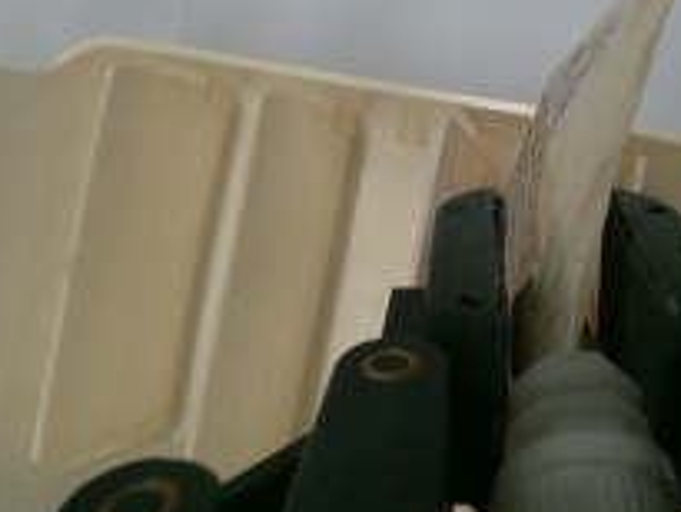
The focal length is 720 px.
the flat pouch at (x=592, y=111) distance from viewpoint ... 9.6 centimeters
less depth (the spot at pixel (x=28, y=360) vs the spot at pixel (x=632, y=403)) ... the spot at pixel (x=632, y=403)
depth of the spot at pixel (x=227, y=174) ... 28.4 centimeters
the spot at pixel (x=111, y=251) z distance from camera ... 24.7 centimeters
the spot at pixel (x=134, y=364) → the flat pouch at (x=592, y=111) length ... 21.0 centimeters
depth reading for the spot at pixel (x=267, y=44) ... 27.9 centimeters
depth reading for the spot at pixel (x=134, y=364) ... 26.9 centimeters
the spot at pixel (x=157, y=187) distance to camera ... 25.7 centimeters
